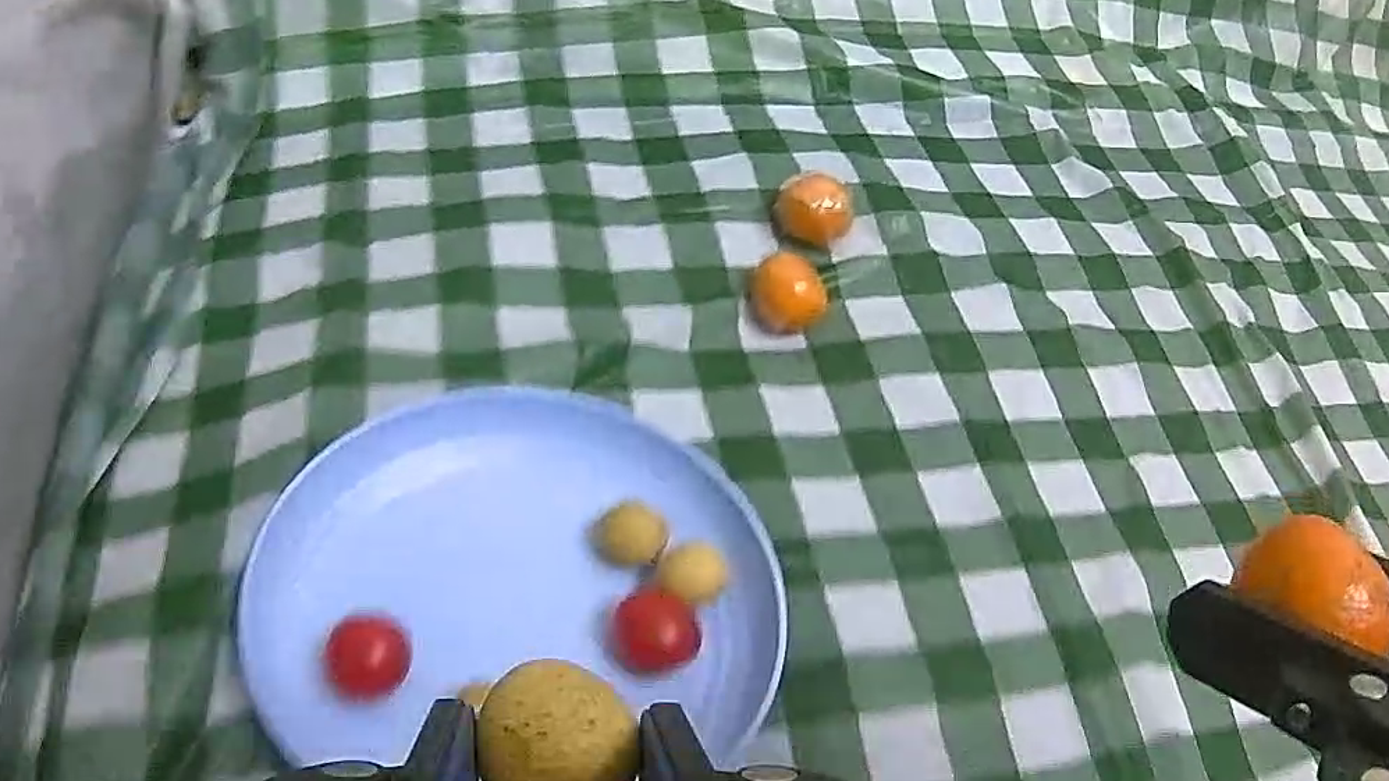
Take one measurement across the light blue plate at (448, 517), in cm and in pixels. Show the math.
Real size ≈ 19.9 cm
Edges: (243, 575), (780, 578)
Apparent size = sqrt((780 - 243)^2 + (578 - 575)^2) = 537 px
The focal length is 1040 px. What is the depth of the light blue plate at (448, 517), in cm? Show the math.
Distance from the camera = focal length * real size / apparent size = 1040 * 19.9 / 537 = 38.5 cm
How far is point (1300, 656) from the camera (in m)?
0.143
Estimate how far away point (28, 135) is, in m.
0.385
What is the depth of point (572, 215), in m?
0.535
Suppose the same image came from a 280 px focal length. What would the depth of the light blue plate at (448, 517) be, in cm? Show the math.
Distance from the camera = focal length * real size / apparent size = 280 * 19.9 / 537 = 10.4 cm
